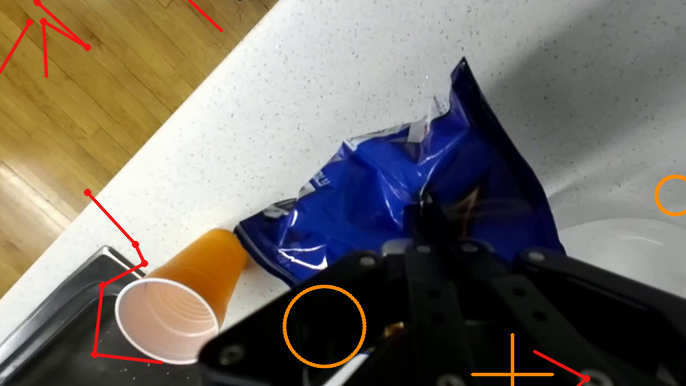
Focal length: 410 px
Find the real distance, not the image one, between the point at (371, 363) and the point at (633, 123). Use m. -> 0.368 m
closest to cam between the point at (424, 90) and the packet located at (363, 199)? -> The packet located at (363, 199)
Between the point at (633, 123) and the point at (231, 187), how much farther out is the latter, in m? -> 0.078 m
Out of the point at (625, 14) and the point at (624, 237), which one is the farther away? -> The point at (624, 237)
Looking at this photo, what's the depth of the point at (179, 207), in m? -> 0.441 m
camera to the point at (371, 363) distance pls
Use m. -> 0.086 m
